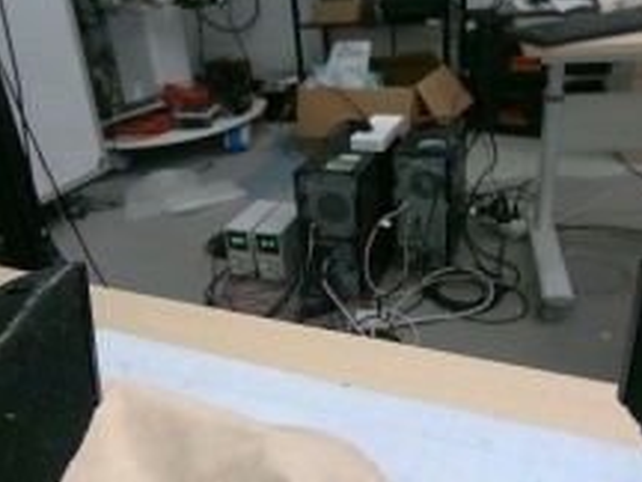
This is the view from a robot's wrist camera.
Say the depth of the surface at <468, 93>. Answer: approximately 287 cm
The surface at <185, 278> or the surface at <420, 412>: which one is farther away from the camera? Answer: the surface at <185, 278>
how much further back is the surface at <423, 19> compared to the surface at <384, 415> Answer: approximately 258 cm
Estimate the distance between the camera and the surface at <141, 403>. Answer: approximately 30 cm
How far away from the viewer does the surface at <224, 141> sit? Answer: approximately 307 cm
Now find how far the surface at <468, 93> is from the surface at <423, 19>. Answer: approximately 40 cm
